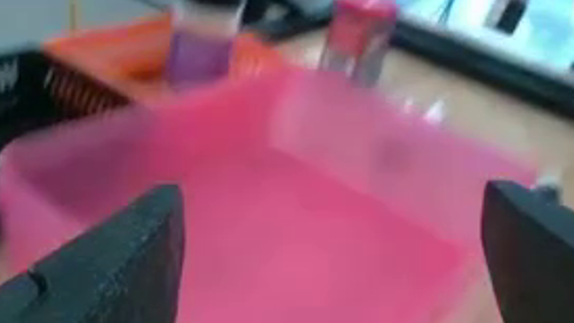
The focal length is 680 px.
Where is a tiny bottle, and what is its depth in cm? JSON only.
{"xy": [208, 7], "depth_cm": 46.9}
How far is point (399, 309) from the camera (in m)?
0.37
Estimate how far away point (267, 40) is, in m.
0.69
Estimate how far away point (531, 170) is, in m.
0.41
